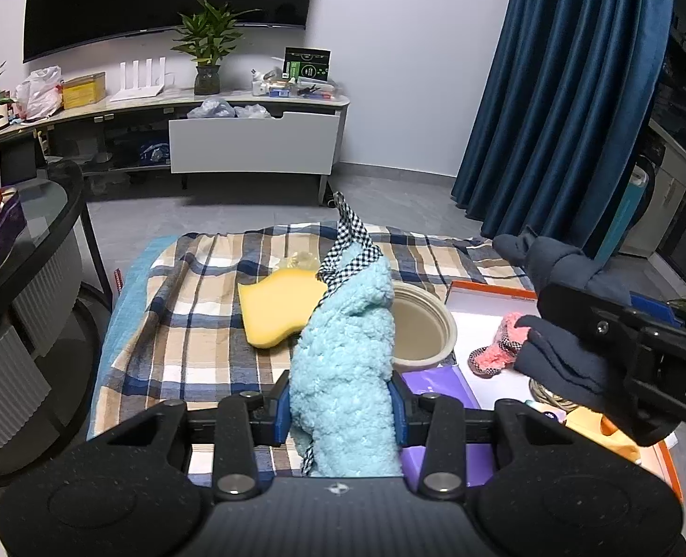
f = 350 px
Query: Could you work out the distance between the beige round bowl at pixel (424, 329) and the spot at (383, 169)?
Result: 151.6 cm
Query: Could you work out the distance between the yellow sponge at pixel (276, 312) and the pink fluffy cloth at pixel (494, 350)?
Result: 22.4 cm
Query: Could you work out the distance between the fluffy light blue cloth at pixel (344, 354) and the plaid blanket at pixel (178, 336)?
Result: 26.0 cm
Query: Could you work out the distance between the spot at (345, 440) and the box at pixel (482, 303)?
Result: 34.5 cm
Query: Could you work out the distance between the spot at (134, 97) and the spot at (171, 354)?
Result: 124.8 cm
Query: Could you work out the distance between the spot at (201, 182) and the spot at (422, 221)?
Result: 95.1 cm
